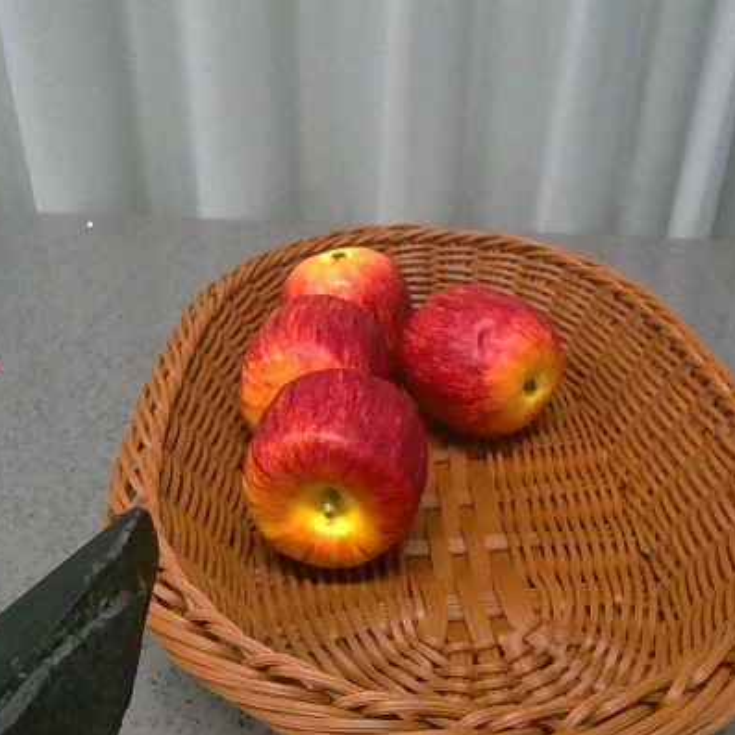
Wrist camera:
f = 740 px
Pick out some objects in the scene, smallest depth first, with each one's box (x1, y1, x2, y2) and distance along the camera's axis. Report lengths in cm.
red apple: [243, 368, 428, 568]; 24.3 cm
red apple: [239, 294, 392, 426]; 30.8 cm
red apple: [400, 285, 565, 437]; 32.5 cm
red apple: [281, 246, 413, 357]; 36.3 cm

